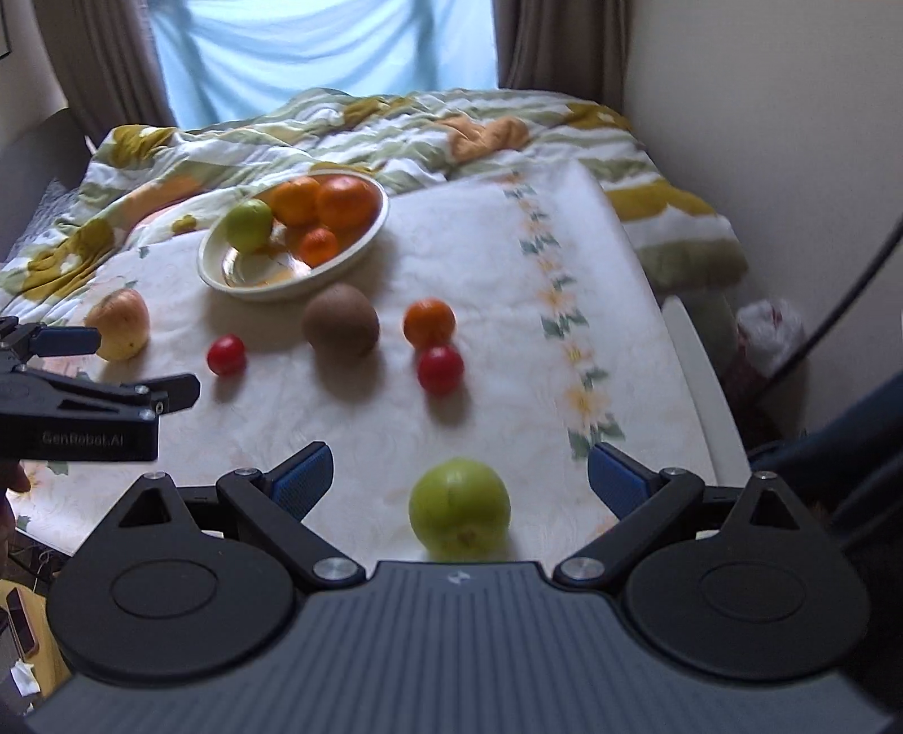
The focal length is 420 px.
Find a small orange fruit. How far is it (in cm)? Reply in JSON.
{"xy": [428, 327], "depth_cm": 28.8}
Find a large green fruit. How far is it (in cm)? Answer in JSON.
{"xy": [459, 508], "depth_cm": 18.8}
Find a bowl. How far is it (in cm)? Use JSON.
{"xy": [227, 271], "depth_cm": 37.2}
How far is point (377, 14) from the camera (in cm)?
114.3
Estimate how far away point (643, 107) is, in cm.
105.9
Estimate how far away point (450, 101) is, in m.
1.088
